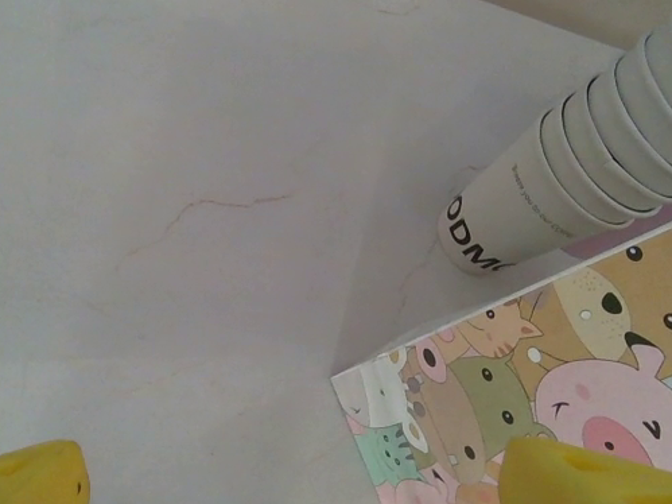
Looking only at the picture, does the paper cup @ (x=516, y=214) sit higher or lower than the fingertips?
Higher.
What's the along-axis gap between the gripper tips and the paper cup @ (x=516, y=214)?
~0.250 m.
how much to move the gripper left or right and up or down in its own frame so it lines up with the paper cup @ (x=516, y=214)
0.144 m to the right / 0.043 m down.
